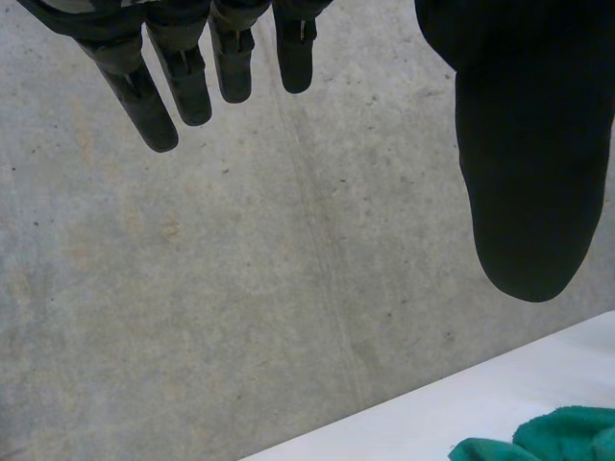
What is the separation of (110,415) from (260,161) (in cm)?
49.0

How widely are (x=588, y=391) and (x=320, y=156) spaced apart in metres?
0.611

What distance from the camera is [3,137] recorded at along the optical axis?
584mm

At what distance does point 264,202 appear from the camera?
0.683 metres

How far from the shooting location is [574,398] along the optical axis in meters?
0.613

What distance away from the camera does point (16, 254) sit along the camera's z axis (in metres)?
0.582

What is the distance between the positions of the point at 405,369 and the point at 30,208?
0.707 metres

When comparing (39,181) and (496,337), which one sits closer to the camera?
(39,181)

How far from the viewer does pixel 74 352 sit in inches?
23.37

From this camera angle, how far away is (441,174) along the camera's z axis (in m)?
0.775

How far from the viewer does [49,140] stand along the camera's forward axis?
0.600 m

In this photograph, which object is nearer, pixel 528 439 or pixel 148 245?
pixel 528 439

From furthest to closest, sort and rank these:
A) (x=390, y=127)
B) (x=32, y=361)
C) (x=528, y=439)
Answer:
1. (x=390, y=127)
2. (x=32, y=361)
3. (x=528, y=439)

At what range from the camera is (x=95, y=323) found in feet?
1.979

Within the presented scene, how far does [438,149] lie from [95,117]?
0.641 meters

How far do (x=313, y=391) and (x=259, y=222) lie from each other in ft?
1.052

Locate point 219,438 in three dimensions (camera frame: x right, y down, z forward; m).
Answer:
(-0.151, 0.348, 0.635)

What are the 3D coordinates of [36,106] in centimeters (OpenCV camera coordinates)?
(-43.4, -20.4, 59.8)

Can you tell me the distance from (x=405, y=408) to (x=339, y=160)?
46.9 centimetres

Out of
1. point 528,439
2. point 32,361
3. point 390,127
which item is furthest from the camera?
point 390,127

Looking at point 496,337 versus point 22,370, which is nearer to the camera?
point 22,370

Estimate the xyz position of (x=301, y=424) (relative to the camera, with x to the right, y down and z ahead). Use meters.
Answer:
(-0.013, 0.340, 0.669)

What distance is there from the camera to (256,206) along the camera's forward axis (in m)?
0.678
